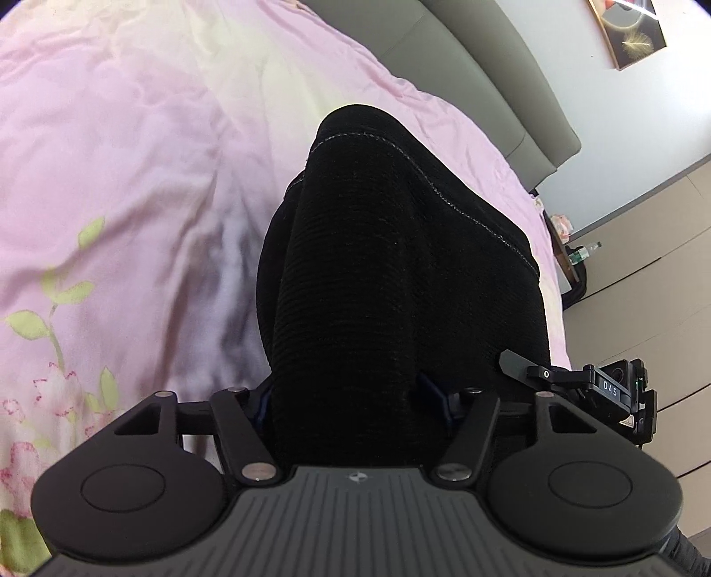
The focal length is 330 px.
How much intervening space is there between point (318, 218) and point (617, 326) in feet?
6.00

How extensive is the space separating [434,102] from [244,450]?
3.069ft

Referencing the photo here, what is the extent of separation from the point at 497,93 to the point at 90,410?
4.430 feet

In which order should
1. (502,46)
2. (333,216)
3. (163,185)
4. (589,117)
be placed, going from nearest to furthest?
(333,216) < (163,185) < (502,46) < (589,117)

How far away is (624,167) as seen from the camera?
50.39 inches

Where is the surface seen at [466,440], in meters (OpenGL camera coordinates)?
(0.026, -0.035, -0.072)

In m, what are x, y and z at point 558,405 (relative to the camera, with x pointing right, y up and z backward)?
(0.059, -0.032, -0.081)

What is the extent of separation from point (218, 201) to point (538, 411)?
0.22m

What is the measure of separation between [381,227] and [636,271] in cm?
194.4

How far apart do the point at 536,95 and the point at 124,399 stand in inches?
57.27

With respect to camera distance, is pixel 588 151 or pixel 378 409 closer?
pixel 378 409

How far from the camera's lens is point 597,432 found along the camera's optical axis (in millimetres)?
63

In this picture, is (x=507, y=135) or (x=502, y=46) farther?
(x=507, y=135)

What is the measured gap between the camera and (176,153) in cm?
19.6

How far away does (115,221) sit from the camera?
5.84 inches

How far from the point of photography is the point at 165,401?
0.278ft

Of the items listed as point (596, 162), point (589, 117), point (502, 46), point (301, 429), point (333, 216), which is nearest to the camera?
point (301, 429)

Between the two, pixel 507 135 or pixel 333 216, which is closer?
pixel 333 216

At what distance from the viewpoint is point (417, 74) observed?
2.869 ft

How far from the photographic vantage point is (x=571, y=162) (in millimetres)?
1314

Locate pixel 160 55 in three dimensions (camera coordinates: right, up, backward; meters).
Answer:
(-0.192, 0.235, -0.213)

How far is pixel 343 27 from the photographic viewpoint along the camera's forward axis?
715 mm

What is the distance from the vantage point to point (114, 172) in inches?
6.08
